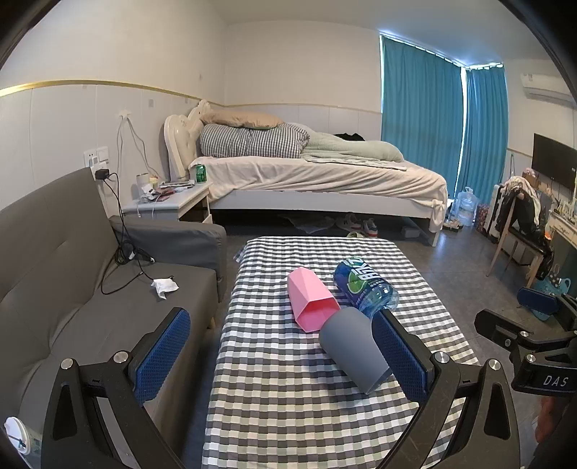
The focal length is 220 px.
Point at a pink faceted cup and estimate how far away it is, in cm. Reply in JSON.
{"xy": [310, 301], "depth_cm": 28.7}
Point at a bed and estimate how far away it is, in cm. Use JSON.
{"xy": [307, 177], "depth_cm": 143.8}
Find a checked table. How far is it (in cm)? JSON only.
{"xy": [289, 397], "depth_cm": 21.9}
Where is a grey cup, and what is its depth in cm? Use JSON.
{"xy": [355, 348], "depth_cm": 21.9}
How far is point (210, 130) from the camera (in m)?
1.54
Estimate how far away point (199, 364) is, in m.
0.66
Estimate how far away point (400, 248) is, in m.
1.56
